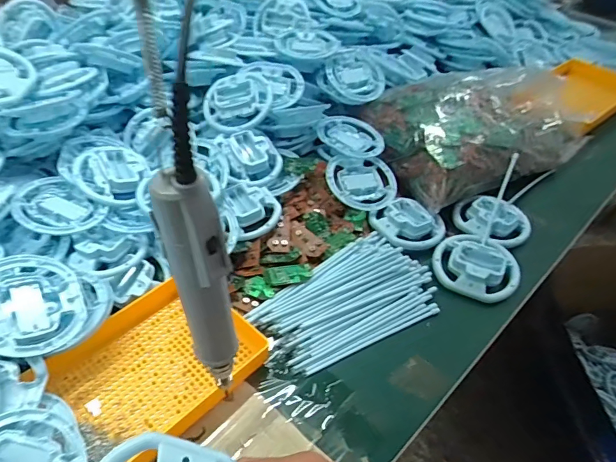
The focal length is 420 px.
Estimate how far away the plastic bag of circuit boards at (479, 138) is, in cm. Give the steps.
Edge pixels: (383, 156), (560, 88)
True span parallel to the image plane: about 27.7 cm
Apparent span = sqrt((560 - 383)^2 + (156 - 88)^2) = 190 px
Depth = focal length * true span / apparent span = 420 * 27.7 / 190 = 61.2 cm
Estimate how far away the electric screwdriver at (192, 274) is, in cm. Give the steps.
Edge pixels: (165, 169), (227, 387)
True span parallel to the image plane: about 15.0 cm
Apparent span = sqrt((227 - 165)^2 + (387 - 169)^2) = 227 px
Depth = focal length * true span / apparent span = 420 * 15.0 / 227 = 27.8 cm
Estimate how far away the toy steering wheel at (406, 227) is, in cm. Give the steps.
Edge pixels: (381, 208), (436, 245)
True span parallel to the image plane: about 9.1 cm
Apparent span = sqrt((436 - 381)^2 + (245 - 208)^2) = 66 px
Depth = focal length * true span / apparent span = 420 * 9.1 / 66 = 57.9 cm
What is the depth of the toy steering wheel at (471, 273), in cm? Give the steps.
Edge pixels: (432, 269), (520, 269)
True span parallel to the image plane: about 11.2 cm
Apparent span = 520 - 432 = 88 px
Depth = focal length * true span / apparent span = 420 * 11.2 / 88 = 53.5 cm
